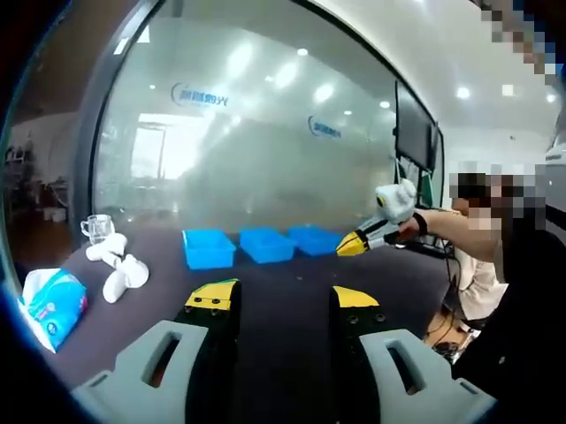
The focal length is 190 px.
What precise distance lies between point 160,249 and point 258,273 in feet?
1.00

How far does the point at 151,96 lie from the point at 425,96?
9.028 feet

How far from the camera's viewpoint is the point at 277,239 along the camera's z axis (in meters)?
0.59

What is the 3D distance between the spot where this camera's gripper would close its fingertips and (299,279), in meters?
0.31

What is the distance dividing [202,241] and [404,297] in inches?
21.49

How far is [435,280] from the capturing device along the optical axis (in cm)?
37.6

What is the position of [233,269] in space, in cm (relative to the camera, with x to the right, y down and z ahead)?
(-12.9, 15.3, 41.7)

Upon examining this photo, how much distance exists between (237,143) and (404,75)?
203.7 centimetres

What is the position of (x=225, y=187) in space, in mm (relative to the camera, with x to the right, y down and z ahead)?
(-242, -73, 703)

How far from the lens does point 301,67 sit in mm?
786

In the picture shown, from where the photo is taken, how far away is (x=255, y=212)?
78.6 centimetres

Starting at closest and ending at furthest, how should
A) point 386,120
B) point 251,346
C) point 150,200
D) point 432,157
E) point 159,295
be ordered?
point 251,346
point 159,295
point 150,200
point 432,157
point 386,120

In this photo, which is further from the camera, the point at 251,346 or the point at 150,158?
the point at 150,158

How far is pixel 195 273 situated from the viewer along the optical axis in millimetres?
363

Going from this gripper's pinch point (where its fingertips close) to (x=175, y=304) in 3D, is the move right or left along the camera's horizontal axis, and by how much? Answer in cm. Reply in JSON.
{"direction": "left", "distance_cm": 18.6}

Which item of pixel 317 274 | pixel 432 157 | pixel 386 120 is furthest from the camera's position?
pixel 386 120

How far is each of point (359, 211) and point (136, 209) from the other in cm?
122.7

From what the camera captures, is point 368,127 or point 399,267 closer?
point 399,267

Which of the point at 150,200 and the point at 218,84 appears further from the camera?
the point at 218,84

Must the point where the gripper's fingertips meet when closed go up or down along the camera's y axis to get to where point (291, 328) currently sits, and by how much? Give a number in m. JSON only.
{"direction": "down", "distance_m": 0.134}

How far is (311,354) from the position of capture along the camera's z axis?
18.4cm

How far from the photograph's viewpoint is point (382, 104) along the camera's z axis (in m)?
1.22

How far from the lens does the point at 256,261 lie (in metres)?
0.48

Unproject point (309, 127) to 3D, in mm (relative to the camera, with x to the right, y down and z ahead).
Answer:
(106, -392, 871)

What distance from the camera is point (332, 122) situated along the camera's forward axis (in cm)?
94.8

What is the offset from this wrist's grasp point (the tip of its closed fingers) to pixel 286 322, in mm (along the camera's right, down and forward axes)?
(0, 132, 127)

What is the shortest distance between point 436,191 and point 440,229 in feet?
9.56
